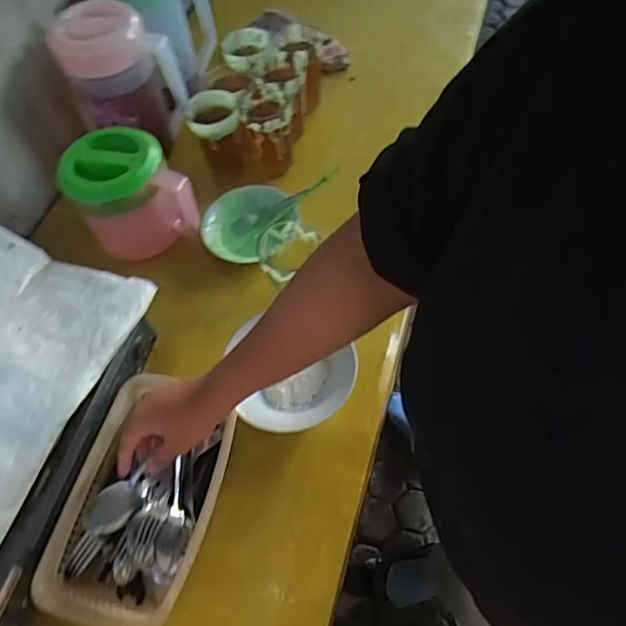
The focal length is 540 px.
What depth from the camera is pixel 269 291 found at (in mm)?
757

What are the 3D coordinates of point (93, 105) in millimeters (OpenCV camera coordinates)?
(-341, -323, 848)

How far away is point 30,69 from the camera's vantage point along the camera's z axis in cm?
82.1

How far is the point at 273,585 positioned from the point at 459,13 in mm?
1119

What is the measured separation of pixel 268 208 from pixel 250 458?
1.287ft

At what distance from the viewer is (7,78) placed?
2.563 ft

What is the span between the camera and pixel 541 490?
1.470ft

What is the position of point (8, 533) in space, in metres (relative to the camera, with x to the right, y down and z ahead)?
(-0.298, 0.216, 0.540)

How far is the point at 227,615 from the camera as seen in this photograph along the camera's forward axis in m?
0.575

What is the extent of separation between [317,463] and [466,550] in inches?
8.84

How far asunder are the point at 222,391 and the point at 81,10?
2.017 ft

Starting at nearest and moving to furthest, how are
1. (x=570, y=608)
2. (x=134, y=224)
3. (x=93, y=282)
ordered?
(x=570, y=608) → (x=93, y=282) → (x=134, y=224)

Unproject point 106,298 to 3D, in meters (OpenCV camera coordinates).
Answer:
(-0.252, -0.018, 0.669)

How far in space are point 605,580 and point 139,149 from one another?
722 millimetres

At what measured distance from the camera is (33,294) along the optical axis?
661 millimetres

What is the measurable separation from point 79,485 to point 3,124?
1.748ft

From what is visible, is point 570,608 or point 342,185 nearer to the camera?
point 570,608

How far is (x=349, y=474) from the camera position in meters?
0.635

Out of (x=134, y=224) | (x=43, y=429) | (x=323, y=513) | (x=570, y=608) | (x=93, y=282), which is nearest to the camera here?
(x=570, y=608)

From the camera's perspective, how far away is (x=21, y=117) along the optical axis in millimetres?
817

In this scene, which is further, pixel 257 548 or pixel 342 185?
pixel 342 185

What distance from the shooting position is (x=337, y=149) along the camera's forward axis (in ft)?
3.143

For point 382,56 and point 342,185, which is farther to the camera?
point 382,56
